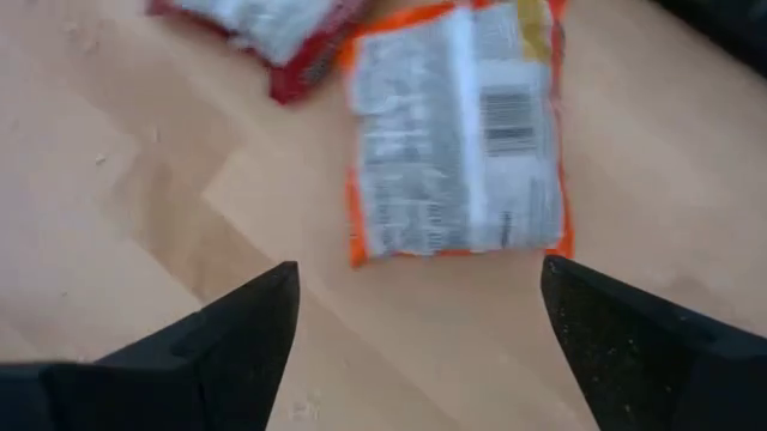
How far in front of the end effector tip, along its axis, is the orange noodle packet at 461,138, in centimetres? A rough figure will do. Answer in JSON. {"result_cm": 8}
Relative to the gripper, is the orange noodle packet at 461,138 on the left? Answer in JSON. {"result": false}
